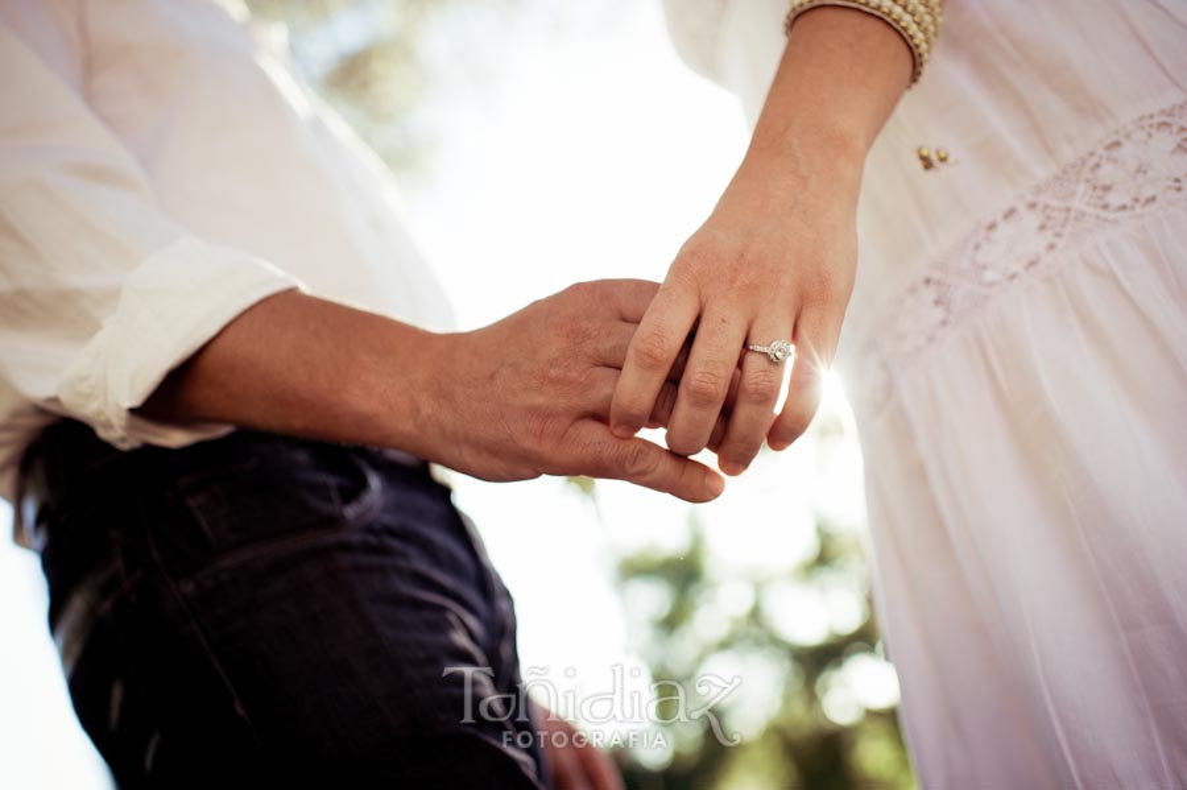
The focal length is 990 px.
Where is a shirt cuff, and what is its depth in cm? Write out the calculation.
Position in the image: (162, 338)
Opposite edges: (89, 422), (236, 251)
Span in the image = √((236 - 89)² + (422 - 251)²) = 225 px
Real span ≈ 11.5 cm
Distance = focal length · real span / span in the image = 990 · 11.5 / 225 = 50.6 cm
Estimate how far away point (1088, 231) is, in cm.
50.0
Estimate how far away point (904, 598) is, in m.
0.585
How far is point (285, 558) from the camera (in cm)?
54.8
